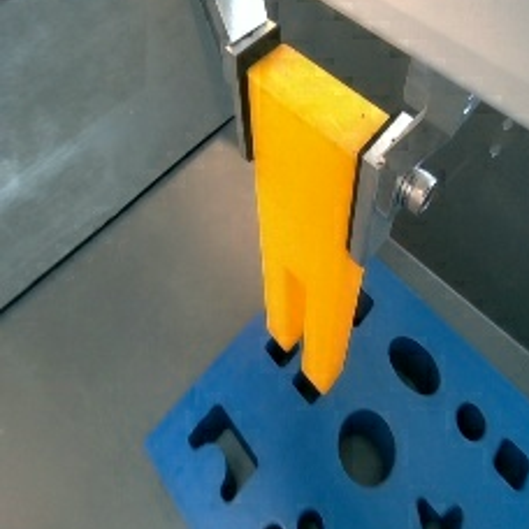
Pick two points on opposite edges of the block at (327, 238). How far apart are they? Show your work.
Physical size: about 14.3 cm
Endpoints: (315, 63), (338, 375)
Size in pixels = sqrt((338 - 315)^2 + (375 - 63)^2) = 313 px
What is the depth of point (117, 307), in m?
0.382
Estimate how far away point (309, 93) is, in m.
0.120
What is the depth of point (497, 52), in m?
0.065
